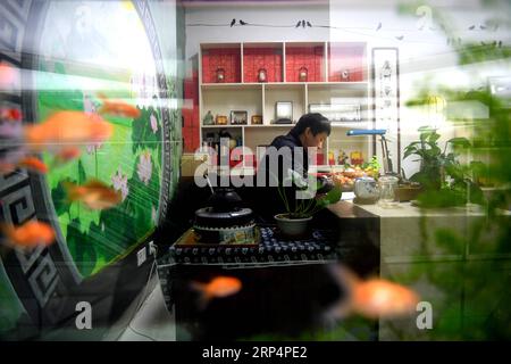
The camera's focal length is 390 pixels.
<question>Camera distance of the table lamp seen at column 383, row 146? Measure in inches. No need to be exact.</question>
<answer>Approx. 108 inches</answer>
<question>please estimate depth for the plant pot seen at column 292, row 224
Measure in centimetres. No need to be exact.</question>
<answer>Approx. 248 centimetres</answer>
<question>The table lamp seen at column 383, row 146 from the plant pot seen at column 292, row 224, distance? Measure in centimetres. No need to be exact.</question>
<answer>Approx. 87 centimetres</answer>
